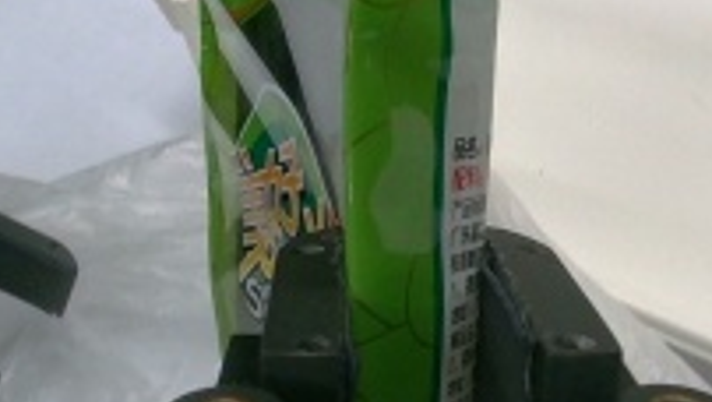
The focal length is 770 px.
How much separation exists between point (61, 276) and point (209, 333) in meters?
0.06

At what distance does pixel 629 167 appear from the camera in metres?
0.26

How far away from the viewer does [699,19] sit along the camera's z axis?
290 millimetres

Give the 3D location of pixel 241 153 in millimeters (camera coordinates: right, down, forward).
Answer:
(-23, -9, 154)

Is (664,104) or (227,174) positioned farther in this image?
(664,104)

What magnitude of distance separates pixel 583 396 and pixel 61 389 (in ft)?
0.84

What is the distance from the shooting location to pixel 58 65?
422 millimetres

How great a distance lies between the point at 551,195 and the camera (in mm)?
266

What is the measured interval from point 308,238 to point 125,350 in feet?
0.68

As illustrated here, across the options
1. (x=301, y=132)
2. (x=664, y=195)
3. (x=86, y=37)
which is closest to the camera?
(x=301, y=132)

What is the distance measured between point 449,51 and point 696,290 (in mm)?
181

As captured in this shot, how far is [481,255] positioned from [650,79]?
0.21 m

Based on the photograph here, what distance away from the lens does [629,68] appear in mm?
288

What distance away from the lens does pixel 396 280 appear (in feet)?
0.28

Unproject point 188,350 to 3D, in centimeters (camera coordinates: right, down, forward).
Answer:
(-6.2, 5.5, 27.9)

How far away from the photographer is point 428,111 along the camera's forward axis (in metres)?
0.08

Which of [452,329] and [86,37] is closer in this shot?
[452,329]

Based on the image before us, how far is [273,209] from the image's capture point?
14.2 cm

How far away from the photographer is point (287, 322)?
8.0 cm

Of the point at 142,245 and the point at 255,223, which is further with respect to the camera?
the point at 142,245

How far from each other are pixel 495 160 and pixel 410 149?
21.1 centimetres

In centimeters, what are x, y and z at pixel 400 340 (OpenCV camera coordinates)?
(0.5, 1.6, 8.5)

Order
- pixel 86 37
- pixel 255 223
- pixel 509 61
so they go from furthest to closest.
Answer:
pixel 86 37 → pixel 509 61 → pixel 255 223
